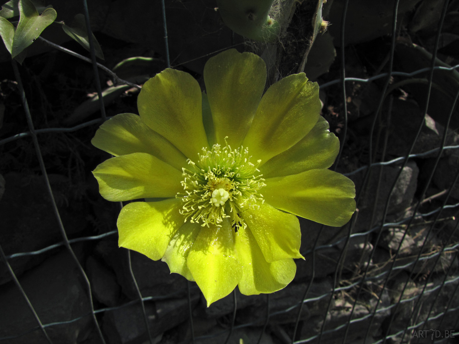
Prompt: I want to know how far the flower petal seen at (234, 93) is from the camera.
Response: approximately 13.5 centimetres

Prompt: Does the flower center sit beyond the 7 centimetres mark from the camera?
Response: yes

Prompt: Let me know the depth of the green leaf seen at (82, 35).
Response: approximately 14.3 centimetres

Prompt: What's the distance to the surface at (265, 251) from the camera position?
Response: approximately 14.1 centimetres

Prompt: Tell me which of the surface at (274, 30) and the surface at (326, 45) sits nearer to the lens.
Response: the surface at (274, 30)

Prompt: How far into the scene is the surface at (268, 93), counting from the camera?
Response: approximately 13.5 centimetres

